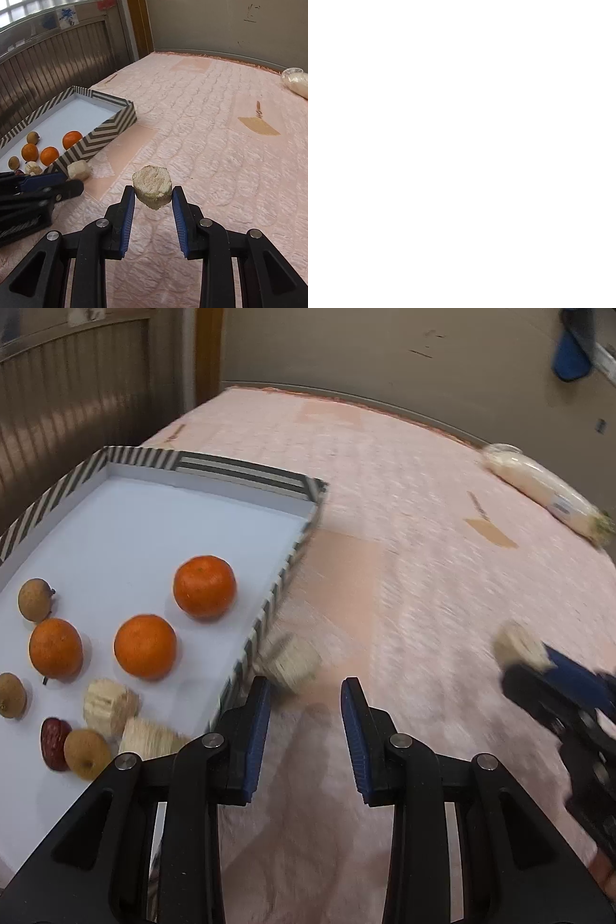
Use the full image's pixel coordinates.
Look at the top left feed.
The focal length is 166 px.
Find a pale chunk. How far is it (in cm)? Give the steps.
Pixel: (152, 183)
Endpoints: (146, 165), (160, 207)
Size in pixels = sqrt((160 - 146)**2 + (207 - 165)**2) = 44 px
Physical size ~ 3.4 cm
Depth = focal length * physical size / size in pixels = 166 * 3.4 / 44 = 12.8 cm
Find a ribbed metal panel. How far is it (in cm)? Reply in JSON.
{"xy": [41, 71], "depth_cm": 39.6}
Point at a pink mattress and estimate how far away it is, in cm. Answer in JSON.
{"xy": [203, 109], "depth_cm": 27.1}
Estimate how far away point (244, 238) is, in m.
0.065
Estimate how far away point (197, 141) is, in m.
0.220
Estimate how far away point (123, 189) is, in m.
0.183
